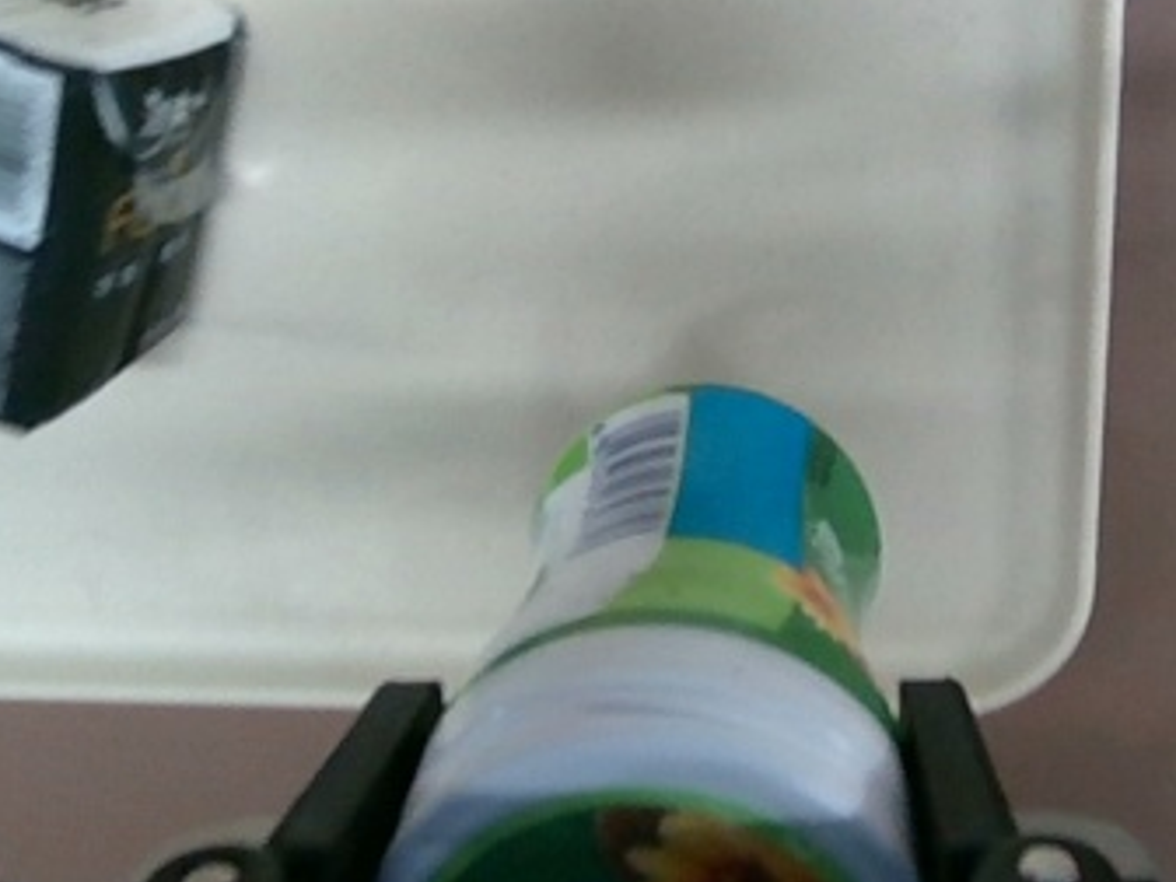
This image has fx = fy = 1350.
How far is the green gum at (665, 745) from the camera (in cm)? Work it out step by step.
Real size ~ 4.5 cm
Opposite edges: (432, 745), (894, 745)
Apparent size = 894 - 432 = 462 px
Depth = focal length * real size / apparent size = 1350 * 4.5 / 462 = 13.1 cm
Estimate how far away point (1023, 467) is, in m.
0.284
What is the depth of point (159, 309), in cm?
26.8
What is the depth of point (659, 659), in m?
0.132
